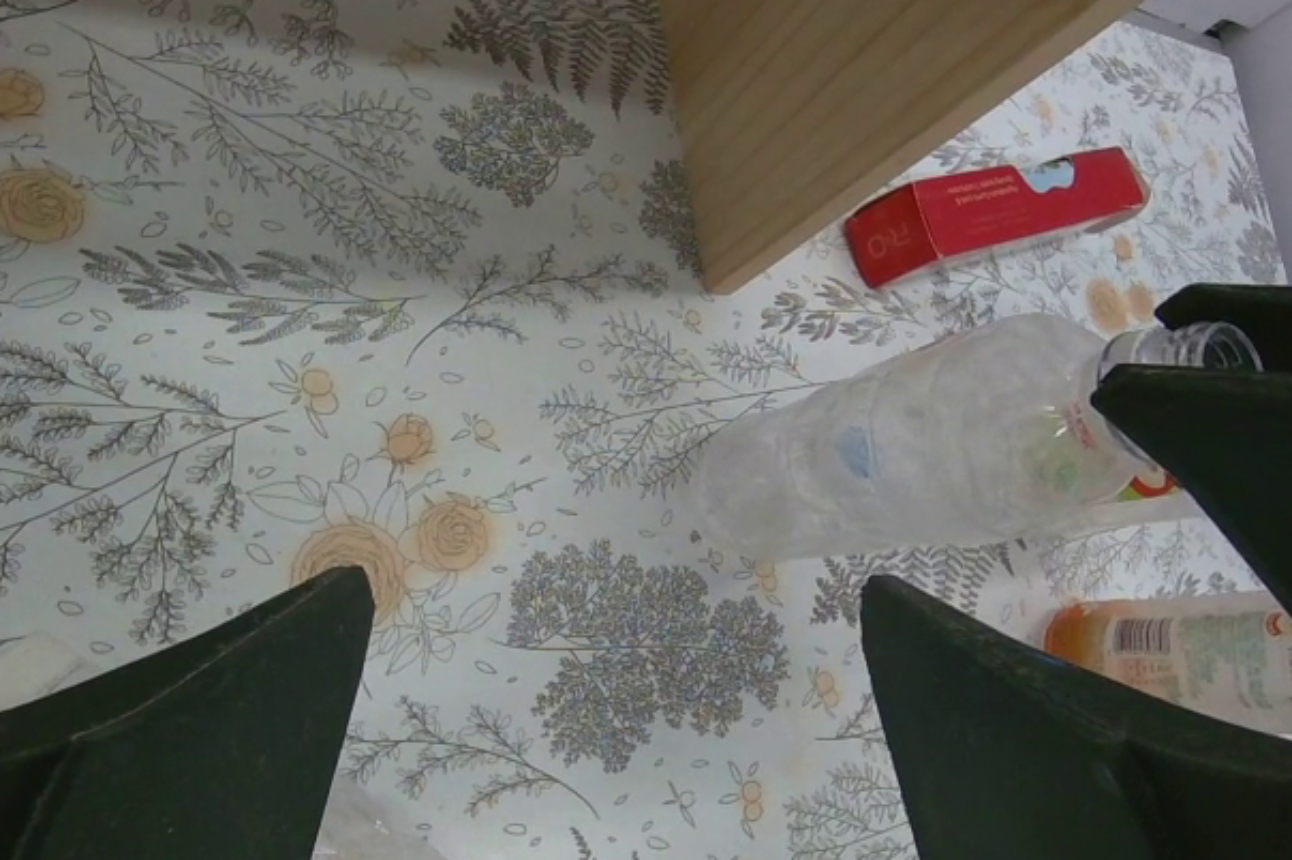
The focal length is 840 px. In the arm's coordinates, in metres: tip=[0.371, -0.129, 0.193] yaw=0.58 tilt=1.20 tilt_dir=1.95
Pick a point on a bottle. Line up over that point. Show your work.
Bottle: at (972, 439)
Going straight down, the gripper lands at: (390, 656)
Gap right in the image ≈ 0.113 m
Gap up in the image ≈ 0.052 m
Image right, in the arm's axes = (cos(yaw), sin(yaw)) = (cos(0.58), sin(0.58)) = (0.836, 0.548)
Image up, in the arm's axes = (-sin(yaw), cos(yaw)) = (-0.548, 0.836)
Move = gap right * image right + gap up * image up = 0.113 * (0.836, 0.548) + 0.052 * (-0.548, 0.836) = (0.066, 0.105) m
Target = tip + move = (0.371, -0.129) + (0.066, 0.105) = (0.437, -0.024) m
Distance to move = sqrt(0.066^2 + 0.105^2) = 0.124 m
Already lined up (within 0.02 m)? 0.124 >= 0.02, so no
